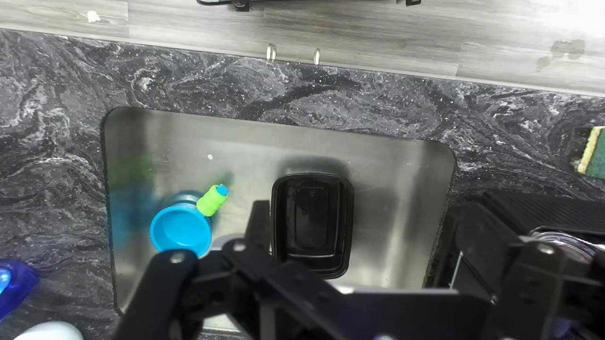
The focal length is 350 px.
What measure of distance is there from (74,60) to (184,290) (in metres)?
0.508

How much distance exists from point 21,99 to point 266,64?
1.171 feet

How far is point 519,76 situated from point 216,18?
874 millimetres

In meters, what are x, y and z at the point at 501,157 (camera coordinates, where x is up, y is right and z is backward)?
(0.021, 0.286, -0.501)

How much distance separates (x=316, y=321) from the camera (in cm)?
7.8

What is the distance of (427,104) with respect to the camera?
0.480 meters

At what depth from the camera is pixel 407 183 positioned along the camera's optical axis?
26.21 inches

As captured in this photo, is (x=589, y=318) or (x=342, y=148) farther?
(x=342, y=148)

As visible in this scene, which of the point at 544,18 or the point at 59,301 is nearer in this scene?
the point at 59,301

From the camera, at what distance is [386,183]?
26.43 inches

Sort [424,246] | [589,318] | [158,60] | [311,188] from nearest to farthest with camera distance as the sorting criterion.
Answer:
[589,318]
[158,60]
[424,246]
[311,188]

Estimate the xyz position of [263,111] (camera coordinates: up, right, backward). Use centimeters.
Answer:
(8.6, -5.5, -49.1)

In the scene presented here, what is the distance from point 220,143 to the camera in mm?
650

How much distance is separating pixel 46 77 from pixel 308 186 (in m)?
0.446

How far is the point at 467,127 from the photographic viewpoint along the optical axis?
19.23 inches

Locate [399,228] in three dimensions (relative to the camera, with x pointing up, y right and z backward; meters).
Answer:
(-0.113, 0.194, -0.699)

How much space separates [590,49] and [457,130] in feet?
2.481

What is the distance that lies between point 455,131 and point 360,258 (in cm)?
35.4

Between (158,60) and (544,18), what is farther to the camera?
(544,18)

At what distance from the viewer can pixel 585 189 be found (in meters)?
0.512

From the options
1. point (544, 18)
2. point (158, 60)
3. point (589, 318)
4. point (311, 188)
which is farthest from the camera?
point (544, 18)

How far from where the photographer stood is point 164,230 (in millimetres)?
717

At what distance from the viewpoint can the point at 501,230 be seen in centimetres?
13.0
